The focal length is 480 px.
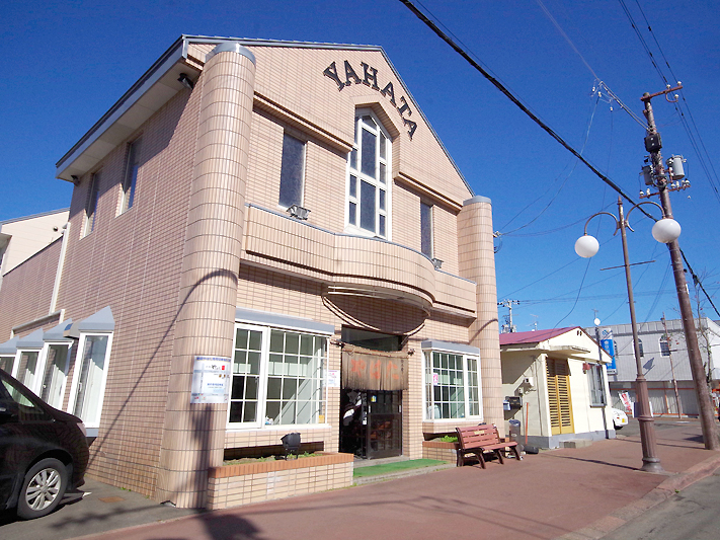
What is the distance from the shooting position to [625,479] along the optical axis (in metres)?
10.3

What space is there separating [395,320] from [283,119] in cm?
561

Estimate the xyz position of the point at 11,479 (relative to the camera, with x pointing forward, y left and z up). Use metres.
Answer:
(6.02, 4.22, -2.54)

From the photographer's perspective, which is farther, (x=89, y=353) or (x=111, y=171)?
(x=111, y=171)

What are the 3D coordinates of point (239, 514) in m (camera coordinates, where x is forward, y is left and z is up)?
(7.03, 1.73, -3.51)

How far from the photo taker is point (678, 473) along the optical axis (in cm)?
1093

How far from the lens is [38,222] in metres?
20.8

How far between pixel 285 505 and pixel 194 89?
8.00 m

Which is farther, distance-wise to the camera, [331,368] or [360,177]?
[360,177]

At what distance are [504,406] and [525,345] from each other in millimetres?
2227

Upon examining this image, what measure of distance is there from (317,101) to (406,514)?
906 cm

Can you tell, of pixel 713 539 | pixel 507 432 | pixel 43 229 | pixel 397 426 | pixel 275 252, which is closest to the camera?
pixel 713 539

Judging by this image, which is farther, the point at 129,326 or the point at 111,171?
the point at 111,171

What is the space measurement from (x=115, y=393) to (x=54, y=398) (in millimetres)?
3397

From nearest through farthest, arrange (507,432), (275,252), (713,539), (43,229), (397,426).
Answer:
(713,539), (275,252), (397,426), (507,432), (43,229)

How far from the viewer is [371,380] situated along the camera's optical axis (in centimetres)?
1123

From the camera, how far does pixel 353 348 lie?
1097 centimetres

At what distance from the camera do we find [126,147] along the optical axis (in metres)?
12.5

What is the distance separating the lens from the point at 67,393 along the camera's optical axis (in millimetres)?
11321

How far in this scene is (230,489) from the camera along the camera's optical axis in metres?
7.46

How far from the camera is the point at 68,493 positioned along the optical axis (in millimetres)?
7414

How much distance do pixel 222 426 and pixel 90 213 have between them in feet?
30.3

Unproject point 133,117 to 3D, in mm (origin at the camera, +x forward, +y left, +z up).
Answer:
(11683, 5373, 3629)
